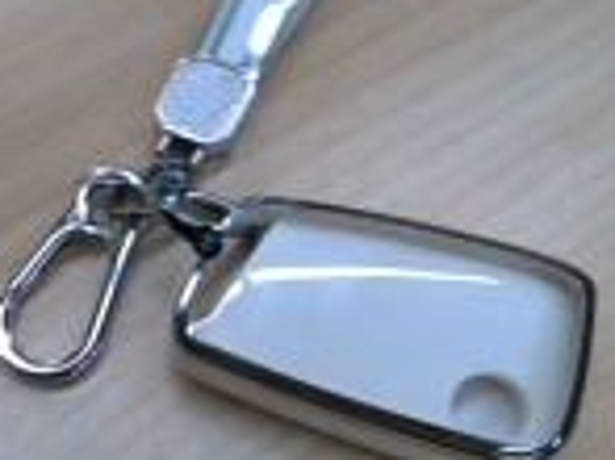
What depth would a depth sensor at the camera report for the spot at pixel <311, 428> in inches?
6.5 in
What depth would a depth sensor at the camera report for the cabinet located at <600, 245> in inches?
The camera can't see the cabinet from here.
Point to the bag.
I'd need a view that shows the bag, and this one doesn't.
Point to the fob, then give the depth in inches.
<382, 332>, 6.3 in
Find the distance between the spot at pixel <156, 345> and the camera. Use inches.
6.6 in
